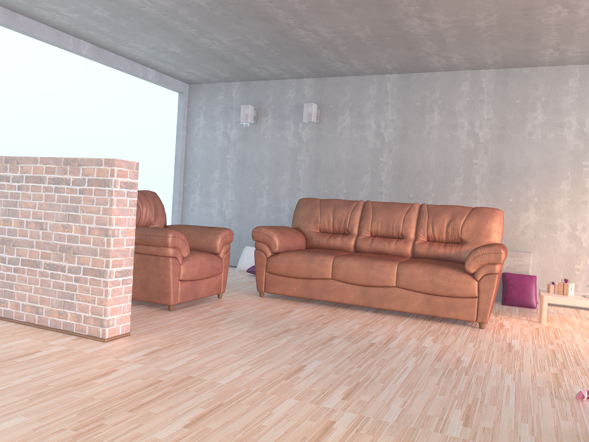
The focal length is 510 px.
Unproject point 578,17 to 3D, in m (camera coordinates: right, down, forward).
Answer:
(2.23, -1.60, 4.00)

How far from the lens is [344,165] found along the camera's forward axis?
6.19 metres

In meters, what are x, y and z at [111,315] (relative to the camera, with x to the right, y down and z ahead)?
(-1.07, 0.55, 2.97)

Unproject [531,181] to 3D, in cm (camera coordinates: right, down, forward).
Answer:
(248, -41, 535)

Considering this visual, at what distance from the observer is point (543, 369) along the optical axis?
2.95 metres

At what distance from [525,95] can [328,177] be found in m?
2.34

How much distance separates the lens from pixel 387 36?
4.70m

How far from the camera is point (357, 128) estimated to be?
612cm

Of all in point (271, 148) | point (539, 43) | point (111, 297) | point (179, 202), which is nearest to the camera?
point (111, 297)

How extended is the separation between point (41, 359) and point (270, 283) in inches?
91.8

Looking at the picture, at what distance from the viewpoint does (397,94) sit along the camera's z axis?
5.93 meters

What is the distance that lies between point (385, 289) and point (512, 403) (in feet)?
6.23

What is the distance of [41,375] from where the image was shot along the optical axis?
2340 mm

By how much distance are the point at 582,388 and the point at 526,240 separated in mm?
2966

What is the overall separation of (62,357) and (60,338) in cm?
39

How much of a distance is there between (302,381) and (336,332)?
107 centimetres

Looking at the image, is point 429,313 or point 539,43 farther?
point 539,43

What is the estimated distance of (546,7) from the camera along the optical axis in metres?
3.85

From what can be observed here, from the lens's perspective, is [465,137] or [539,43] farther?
[465,137]

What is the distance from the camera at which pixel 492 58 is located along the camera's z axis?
5.16 metres

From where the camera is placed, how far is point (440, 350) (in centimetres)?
322

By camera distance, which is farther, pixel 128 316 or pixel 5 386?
pixel 128 316

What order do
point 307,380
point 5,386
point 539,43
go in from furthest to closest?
1. point 539,43
2. point 307,380
3. point 5,386
